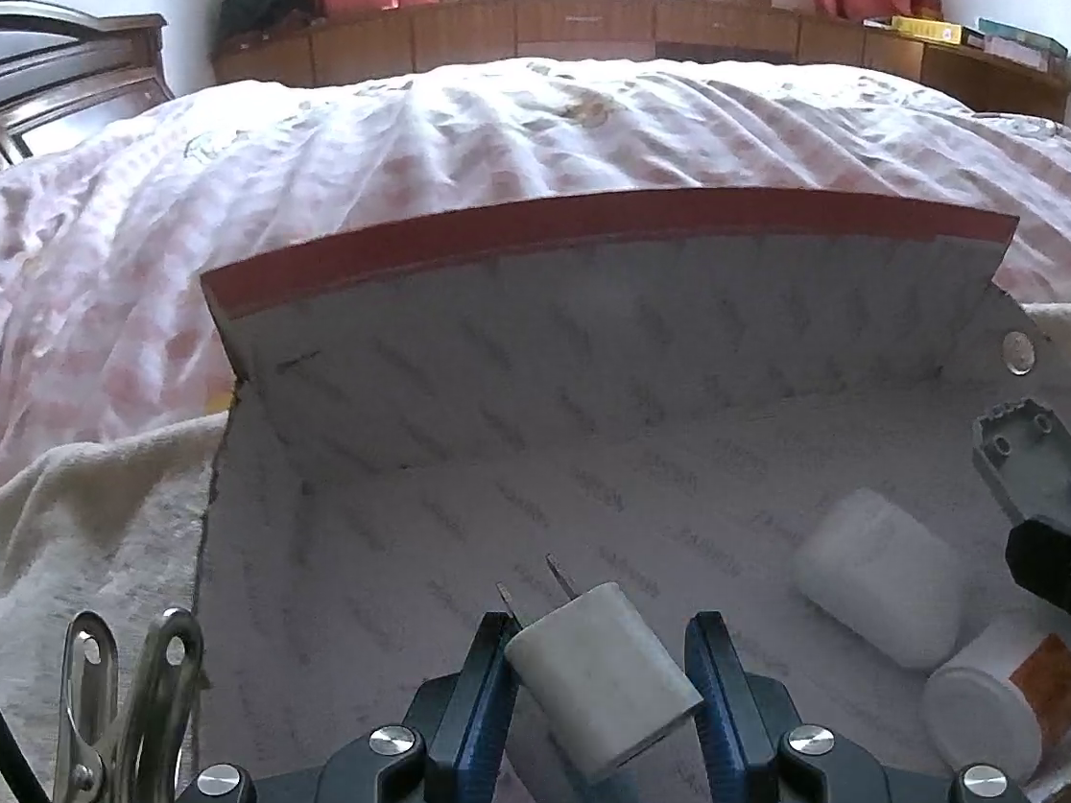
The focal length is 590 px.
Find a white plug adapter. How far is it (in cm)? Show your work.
Location: (602, 683)
Opposite edges: (545, 716), (658, 639)
Size in pixels = √((658 − 545)² + (716 − 639)²) = 137 px
Real size ≈ 2.4 cm
Distance from the camera = focal length × real size / size in pixels = 590 × 2.4 / 137 = 10.3 cm
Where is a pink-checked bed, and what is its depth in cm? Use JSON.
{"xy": [606, 131], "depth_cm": 36.7}
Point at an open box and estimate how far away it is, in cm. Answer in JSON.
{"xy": [606, 333], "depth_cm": 17.9}
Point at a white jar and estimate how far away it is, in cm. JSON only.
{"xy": [880, 587], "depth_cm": 14.9}
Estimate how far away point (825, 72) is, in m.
1.087
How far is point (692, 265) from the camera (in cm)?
16.7
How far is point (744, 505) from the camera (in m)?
0.192
